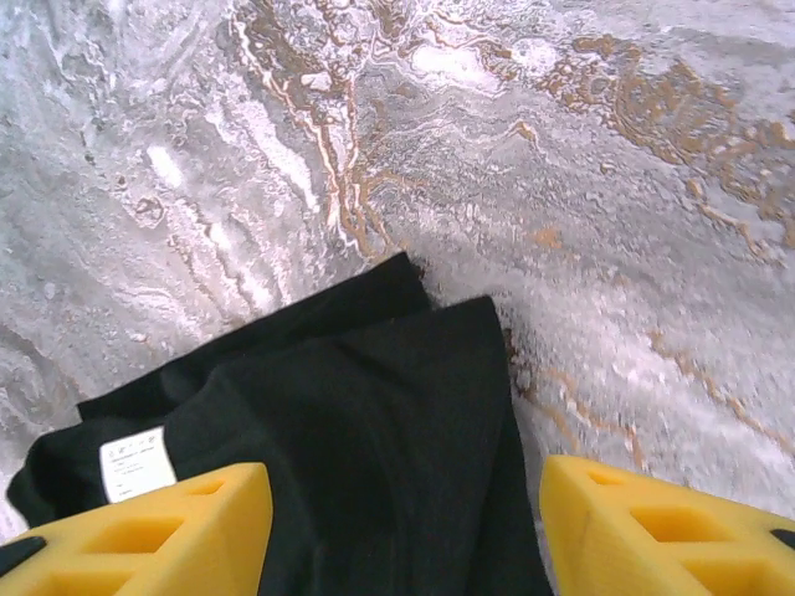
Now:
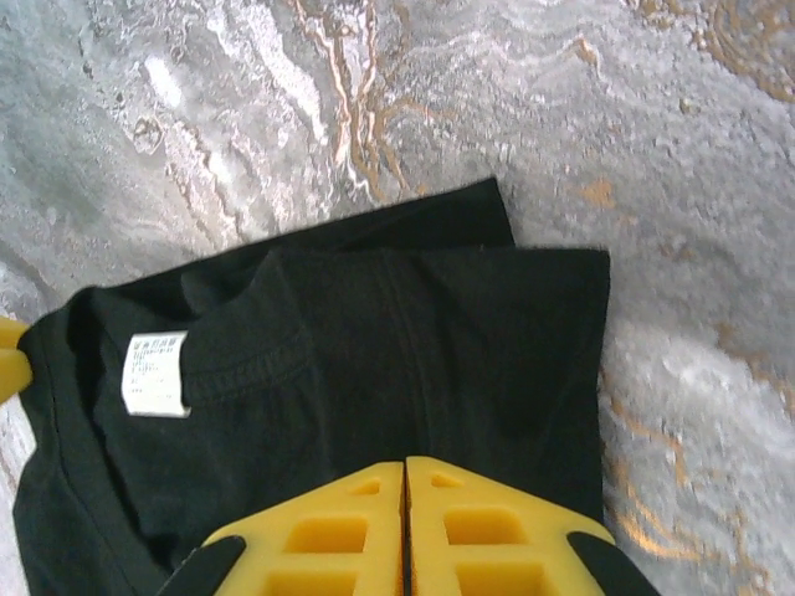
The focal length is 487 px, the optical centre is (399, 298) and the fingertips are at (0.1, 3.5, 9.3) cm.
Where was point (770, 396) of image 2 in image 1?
[696, 385]
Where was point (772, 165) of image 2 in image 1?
[671, 209]
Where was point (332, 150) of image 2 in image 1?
[323, 216]
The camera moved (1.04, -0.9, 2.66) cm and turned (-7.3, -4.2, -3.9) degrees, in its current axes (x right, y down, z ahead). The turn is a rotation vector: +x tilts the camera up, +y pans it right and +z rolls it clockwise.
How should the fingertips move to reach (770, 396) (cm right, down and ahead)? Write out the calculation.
Match in image 1: (696, 385)
Lens distortion: small
Without the rotation = (696, 385) rotated by (7.3, 4.2, 3.9) degrees = (737, 346)
Disparity in y = 346 - 396 = -50 px
Pixels from centre = 346 - 298 = 48 px
Depth = (focal length * move down - pixels from centre * move ahead) / disparity = (487 * (-0.9) - 48 * 2.66) / (-50) = (-438.3 - 127.68) / (-50) = -565.98 / (-50) = 11.3 cm
Right of the camera = (x - centre x) * depth / focal length = (770 - 399) * 11.3 / 487 = 8.6 cm
Down from the camera = (y - centre y) * depth / focal length = (396 - 298) * 11.3 / 487 = 2.3 cm
From the fingertips = (right, down, depth) - fingertips = (8.6, 2.3, 11.3) - (0.1, 3.5, 9.3) = (8.5, -1.2, 2.0) cm
Between the fingers? no
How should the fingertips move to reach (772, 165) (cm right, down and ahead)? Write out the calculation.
Match in image 1: (671, 209)
Lens distortion: small
Without the rotation = (671, 209) rotated by (7.3, 4.2, 3.9) degrees = (738, 159)
Disparity in x = 738 - 772 = -34 px
Pixels from centre = 738 - 399 = 339 px
Depth = (focal length * move right - pixels from centre * move ahead) / disparity = (487 * 1.04 - 339 * 2.66) / (-34) = (506.48 - 901.74) / (-34) = -395.26 / (-34) = 11.6 cm
Right of the camera = (x - centre x) * depth / focal length = (772 - 399) * 11.6 / 487 = 8.9 cm
Down from the camera = (y - centre y) * depth / focal length = (165 - 298) * 11.6 / 487 = -3.2 cm
From the fingertips = (right, down, depth) - fingertips = (8.9, -3.2, 11.6) - (0.1, 3.5, 9.3) = (8.8, -6.7, 2.3) cm
Between the fingers? no
